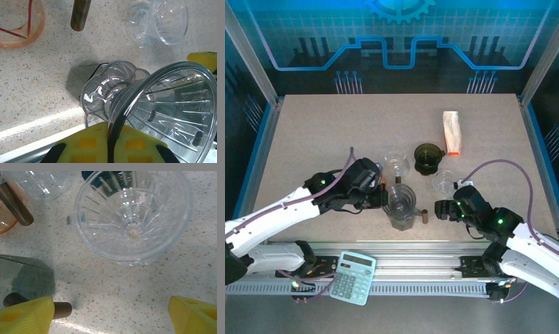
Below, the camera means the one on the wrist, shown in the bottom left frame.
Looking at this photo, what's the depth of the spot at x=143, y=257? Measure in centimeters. 10.7 centimeters
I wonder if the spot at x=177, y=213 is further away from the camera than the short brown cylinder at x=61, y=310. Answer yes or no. no
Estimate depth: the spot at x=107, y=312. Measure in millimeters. 183 millimeters
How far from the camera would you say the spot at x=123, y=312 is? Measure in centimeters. 17.8 centimeters
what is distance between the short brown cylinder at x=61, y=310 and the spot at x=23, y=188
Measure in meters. 0.268 meters
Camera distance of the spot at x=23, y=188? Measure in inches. 11.0 inches
